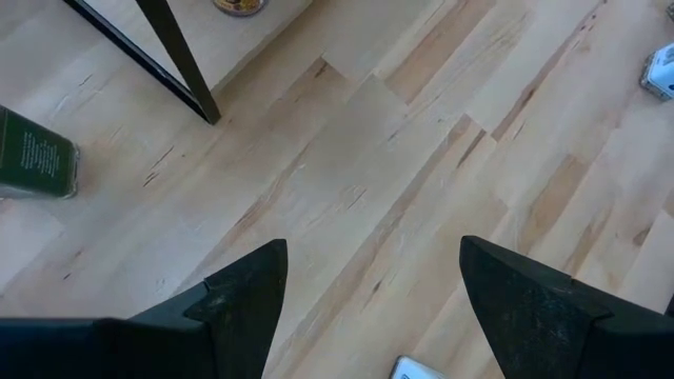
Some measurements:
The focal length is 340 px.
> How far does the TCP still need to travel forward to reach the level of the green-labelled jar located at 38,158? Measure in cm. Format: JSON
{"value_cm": 10.3}
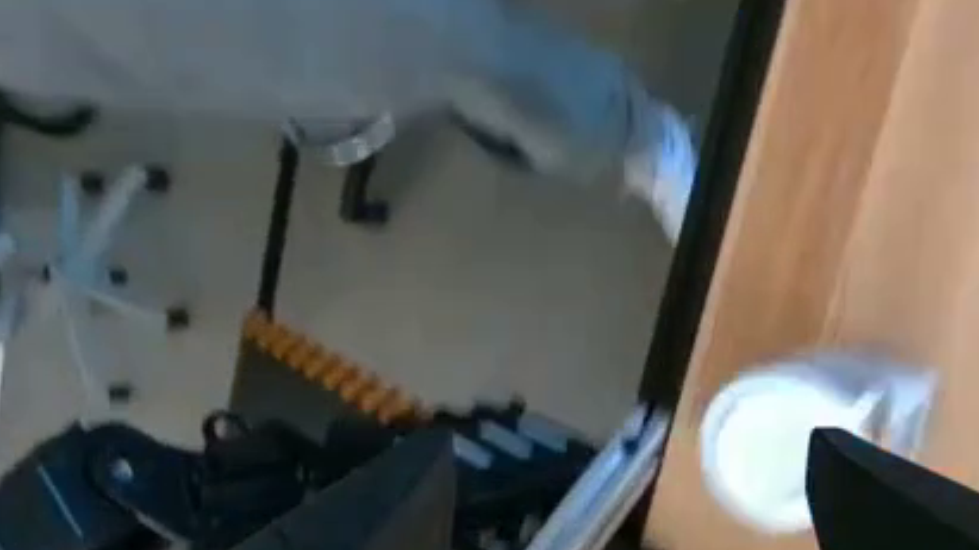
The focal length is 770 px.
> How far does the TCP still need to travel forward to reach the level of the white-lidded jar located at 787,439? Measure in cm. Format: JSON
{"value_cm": 9.2}
